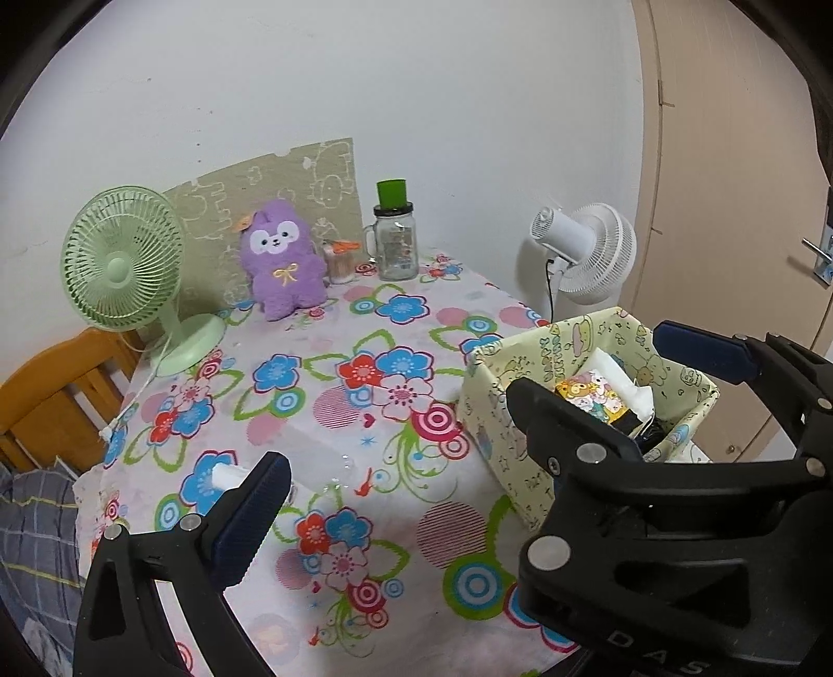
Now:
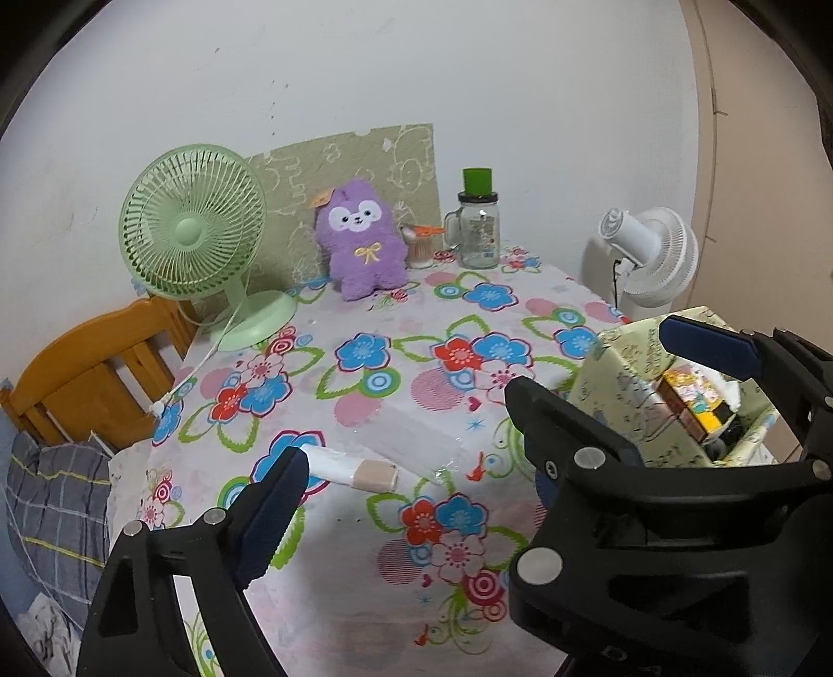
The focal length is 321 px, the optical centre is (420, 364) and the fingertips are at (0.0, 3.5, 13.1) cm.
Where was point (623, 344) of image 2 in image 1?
[507, 357]
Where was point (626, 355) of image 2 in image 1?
[513, 367]
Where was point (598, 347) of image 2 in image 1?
[471, 363]
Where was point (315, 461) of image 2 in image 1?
[227, 478]
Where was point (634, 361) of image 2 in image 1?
[526, 372]
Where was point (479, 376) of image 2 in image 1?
[377, 392]
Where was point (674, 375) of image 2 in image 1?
[569, 386]
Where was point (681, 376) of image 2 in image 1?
[577, 386]
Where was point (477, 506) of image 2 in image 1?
[362, 520]
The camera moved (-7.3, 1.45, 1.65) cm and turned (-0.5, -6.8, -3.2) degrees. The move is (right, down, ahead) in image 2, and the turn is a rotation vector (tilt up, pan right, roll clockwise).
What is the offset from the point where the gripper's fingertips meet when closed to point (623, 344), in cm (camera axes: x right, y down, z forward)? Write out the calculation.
In image 1: (507, 357)
Lens distortion: too large to triangulate
Depth ≈ 24.1 cm
Right of the camera ≈ 17.9 cm
Down from the camera ≈ -1.7 cm
From the fingertips = (right, down, depth) − fingertips = (17.9, -1.7, 24.1) − (0.0, 3.5, 13.1) = (17.9, -5.2, 11.0) cm
Between the fingers? no
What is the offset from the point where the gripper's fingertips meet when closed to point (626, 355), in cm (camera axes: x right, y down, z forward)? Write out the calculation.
In image 1: (513, 367)
Lens distortion: too large to triangulate
Depth ≈ 25.0 cm
Right of the camera ≈ 18.9 cm
Down from the camera ≈ -0.8 cm
From the fingertips = (right, down, depth) − fingertips = (18.9, -0.8, 25.0) − (0.0, 3.5, 13.1) = (18.9, -4.3, 11.9) cm
Between the fingers? no
